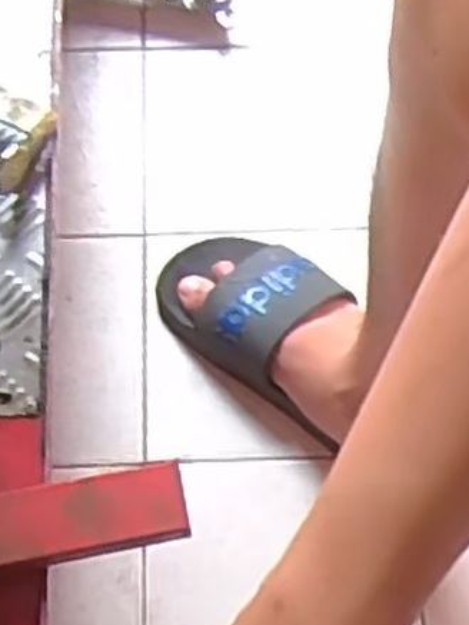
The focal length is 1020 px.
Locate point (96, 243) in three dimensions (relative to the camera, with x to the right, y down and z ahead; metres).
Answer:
(-0.114, -0.057, 0.841)

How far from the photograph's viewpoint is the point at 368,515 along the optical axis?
0.817ft

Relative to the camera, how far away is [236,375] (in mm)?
771

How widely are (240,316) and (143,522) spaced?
24.9cm

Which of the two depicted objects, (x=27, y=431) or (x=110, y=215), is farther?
(x=110, y=215)

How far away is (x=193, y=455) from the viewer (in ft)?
2.532

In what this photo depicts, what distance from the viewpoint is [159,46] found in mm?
921

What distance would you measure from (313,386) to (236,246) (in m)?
0.155

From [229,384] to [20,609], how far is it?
0.894 ft

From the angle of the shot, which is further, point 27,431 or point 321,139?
point 321,139

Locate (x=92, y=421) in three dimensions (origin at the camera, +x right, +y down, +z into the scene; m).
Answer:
(-0.109, 0.083, 0.781)

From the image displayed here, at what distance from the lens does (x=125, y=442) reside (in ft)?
2.556

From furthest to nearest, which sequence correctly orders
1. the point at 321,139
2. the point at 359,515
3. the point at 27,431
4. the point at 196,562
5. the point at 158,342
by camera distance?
the point at 321,139 → the point at 158,342 → the point at 196,562 → the point at 27,431 → the point at 359,515

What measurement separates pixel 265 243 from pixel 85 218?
0.504ft

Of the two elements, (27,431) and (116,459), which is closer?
(27,431)

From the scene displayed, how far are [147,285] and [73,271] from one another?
62 millimetres

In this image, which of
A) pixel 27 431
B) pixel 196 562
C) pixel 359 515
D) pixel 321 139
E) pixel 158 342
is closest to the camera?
pixel 359 515

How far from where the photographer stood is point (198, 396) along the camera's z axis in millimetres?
780

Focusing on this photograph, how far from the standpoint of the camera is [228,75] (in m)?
0.939

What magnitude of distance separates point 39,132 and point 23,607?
288mm

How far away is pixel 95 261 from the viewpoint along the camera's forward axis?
0.837 meters

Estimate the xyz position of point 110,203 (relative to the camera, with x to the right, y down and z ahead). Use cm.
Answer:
(-10.4, -9.2, 85.8)

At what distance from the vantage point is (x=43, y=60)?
70.1cm
